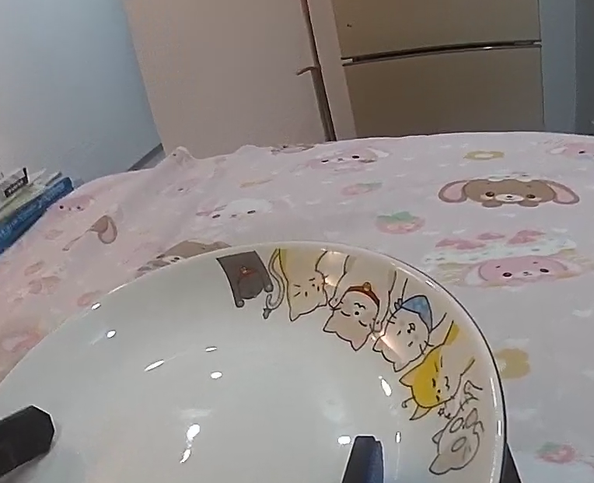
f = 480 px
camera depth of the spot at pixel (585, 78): 135.3 cm
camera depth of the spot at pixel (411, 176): 38.6 cm
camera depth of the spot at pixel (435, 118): 120.7 cm
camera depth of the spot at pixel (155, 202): 50.4 cm
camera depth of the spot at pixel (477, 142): 42.9 cm
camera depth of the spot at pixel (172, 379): 19.9 cm
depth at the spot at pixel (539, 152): 38.4 cm
